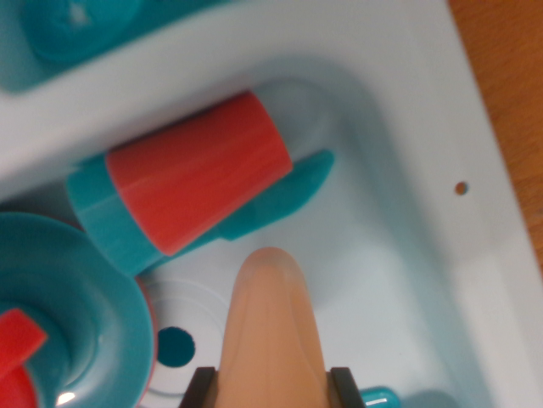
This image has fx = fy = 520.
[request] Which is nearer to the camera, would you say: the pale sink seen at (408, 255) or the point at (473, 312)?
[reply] The point at (473, 312).
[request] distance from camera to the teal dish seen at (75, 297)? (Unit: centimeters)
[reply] Approximately 19.7 cm.
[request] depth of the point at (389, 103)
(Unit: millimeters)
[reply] Approximately 139 mm.
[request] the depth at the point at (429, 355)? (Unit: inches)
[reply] Approximately 8.3 in.
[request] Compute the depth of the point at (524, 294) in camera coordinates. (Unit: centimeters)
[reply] Approximately 14.9 cm.
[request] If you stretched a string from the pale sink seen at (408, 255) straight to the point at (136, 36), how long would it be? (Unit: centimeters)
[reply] Approximately 11.4 cm.
